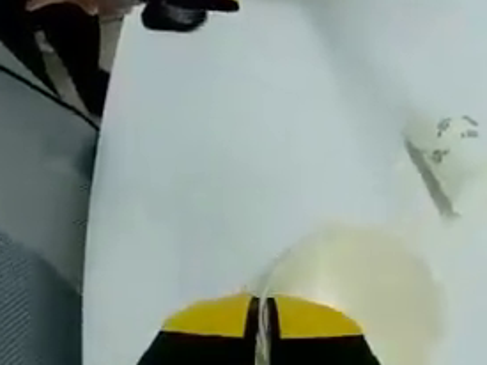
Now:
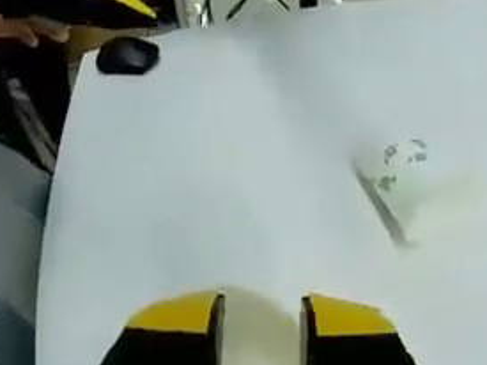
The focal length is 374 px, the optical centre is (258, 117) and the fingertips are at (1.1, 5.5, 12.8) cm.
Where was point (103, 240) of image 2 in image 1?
[154, 200]
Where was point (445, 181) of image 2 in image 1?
out of view
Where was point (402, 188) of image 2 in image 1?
[452, 162]
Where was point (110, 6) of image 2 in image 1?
out of view
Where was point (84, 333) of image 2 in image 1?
[131, 306]
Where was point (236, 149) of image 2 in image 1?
[288, 114]
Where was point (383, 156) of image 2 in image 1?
[436, 129]
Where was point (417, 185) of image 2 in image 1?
[465, 160]
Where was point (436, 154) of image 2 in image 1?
[484, 133]
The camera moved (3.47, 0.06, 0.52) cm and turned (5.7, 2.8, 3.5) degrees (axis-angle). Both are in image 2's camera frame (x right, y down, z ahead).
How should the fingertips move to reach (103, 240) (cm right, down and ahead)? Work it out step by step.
In image 1: (154, 200)
Lens distortion: too large to triangulate
Depth by eye ≈ 29.9 cm
Right of the camera ≈ -13.8 cm
Down from the camera ≈ 10.9 cm
From the fingertips = (right, down, depth) - fingertips = (-13.8, 10.9, 29.9) - (1.1, 5.5, 12.8) = (-14.9, 5.4, 17.1) cm
Is that point where the fingertips would close? no
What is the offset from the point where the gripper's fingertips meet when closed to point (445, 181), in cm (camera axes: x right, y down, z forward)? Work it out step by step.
In image 1: out of view, so can't triangulate
Depth by eye ≈ 24.5 cm
Right of the camera ≈ 13.6 cm
Down from the camera ≈ 4.7 cm
From the fingertips = (right, down, depth) - fingertips = (13.6, 4.7, 24.5) - (1.1, 5.5, 12.8) = (12.5, -0.8, 11.7) cm
Is that point where the fingertips would close? no
